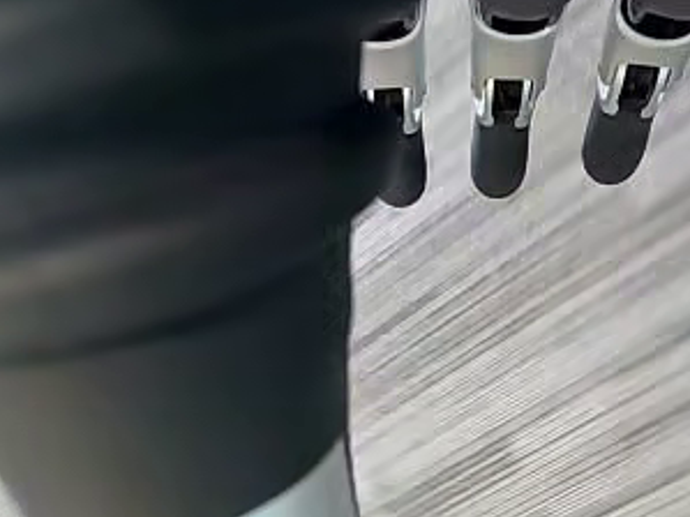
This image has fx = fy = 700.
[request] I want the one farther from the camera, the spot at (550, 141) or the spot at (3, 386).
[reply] the spot at (550, 141)
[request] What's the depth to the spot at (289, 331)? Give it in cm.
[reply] approximately 6.3 cm
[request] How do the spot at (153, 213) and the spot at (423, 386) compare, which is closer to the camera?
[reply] the spot at (153, 213)
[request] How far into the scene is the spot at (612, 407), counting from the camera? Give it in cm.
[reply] approximately 56.6 cm
